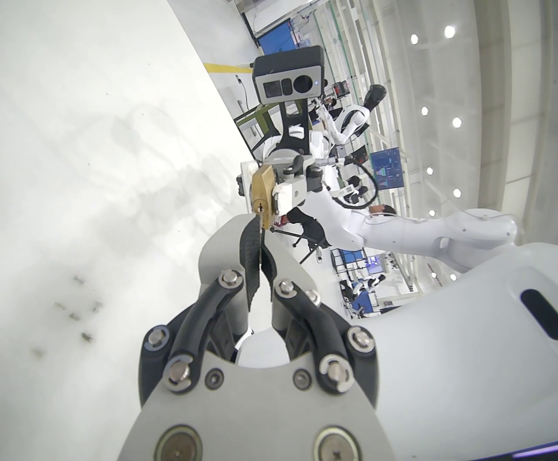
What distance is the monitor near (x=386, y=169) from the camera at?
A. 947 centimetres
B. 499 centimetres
B.
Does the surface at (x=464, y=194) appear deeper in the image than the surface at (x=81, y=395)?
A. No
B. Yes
B.
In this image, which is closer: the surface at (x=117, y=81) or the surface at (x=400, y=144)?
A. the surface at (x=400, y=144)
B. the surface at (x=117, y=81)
B.
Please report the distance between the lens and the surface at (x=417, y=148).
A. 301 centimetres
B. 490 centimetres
B.
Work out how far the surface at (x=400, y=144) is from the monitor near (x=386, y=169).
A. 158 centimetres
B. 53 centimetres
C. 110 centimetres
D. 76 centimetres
D.
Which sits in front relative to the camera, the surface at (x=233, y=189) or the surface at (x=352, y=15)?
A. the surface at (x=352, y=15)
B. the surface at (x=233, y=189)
B.
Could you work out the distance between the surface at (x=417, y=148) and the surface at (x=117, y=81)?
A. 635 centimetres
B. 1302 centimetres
A.
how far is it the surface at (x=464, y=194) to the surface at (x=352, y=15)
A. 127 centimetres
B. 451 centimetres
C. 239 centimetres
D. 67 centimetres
B.
